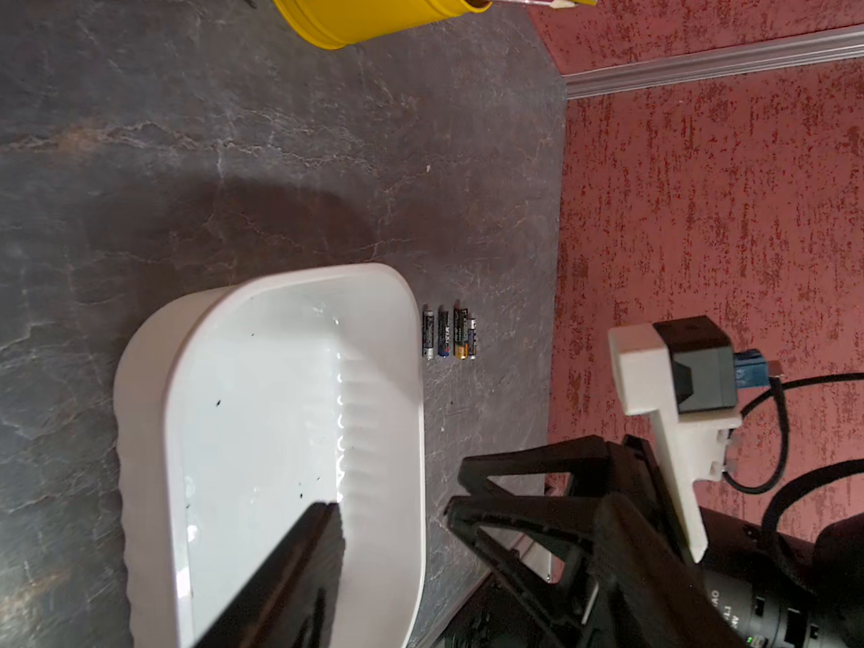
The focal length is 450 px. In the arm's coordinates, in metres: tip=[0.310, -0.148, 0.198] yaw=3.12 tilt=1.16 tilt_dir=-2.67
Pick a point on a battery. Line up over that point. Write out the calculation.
Battery: pixel (443, 314)
Where the gripper would land: (50, 398)
Offset right in the image ≈ 0.307 m
Offset up in the image ≈ -0.001 m
Image right, in the arm's axes = (cos(yaw), sin(yaw)) = (cos(3.12), sin(3.12)) = (-1.000, 0.022)
Image up, in the arm's axes = (-sin(yaw), cos(yaw)) = (-0.022, -1.000)
Move = offset right × image right + offset up × image up = 0.307 × (-1.000, 0.022) + (-0.001) × (-0.022, -1.000) = (-0.307, 0.008) m
Goal = tip + move = (0.310, -0.148) + (-0.307, 0.008) = (0.003, -0.140) m
Distance to move = √((-0.307)² + 0.008²) = 0.307 m
Lined up already (within 0.02 m)? 0.307 ≥ 0.02, so no
